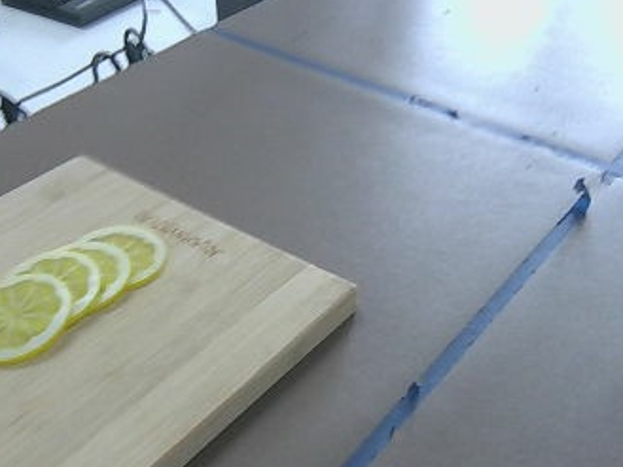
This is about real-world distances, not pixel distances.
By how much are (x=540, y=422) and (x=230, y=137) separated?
16.54 inches

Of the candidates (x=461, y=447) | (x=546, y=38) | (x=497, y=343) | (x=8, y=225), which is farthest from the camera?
(x=546, y=38)

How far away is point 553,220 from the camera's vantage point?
598 millimetres

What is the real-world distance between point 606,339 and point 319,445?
0.17 metres

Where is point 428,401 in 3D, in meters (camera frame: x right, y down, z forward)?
(0.062, 0.089, 0.458)

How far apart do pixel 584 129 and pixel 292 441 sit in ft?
1.31

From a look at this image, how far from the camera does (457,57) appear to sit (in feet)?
2.85

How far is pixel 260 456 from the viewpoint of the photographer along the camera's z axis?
0.44 meters

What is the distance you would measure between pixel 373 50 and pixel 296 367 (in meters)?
0.49

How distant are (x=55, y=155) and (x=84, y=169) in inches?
3.81

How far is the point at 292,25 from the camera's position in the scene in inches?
39.36

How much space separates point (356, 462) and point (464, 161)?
32.4 centimetres

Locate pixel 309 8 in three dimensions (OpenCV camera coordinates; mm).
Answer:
(-1, -265, 1049)

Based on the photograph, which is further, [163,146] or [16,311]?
[163,146]

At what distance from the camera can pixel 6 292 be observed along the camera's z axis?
20.76 inches

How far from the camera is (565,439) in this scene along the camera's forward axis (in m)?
0.42

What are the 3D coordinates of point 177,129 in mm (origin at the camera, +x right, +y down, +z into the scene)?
(-117, -91, 789)

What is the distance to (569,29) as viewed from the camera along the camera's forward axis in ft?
2.97

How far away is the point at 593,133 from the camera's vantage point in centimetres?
70.2

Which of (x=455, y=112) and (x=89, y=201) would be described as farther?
(x=455, y=112)

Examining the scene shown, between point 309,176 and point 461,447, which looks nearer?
point 461,447

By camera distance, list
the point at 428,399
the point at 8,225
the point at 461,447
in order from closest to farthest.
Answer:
the point at 461,447, the point at 428,399, the point at 8,225

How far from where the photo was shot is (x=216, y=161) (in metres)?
0.73
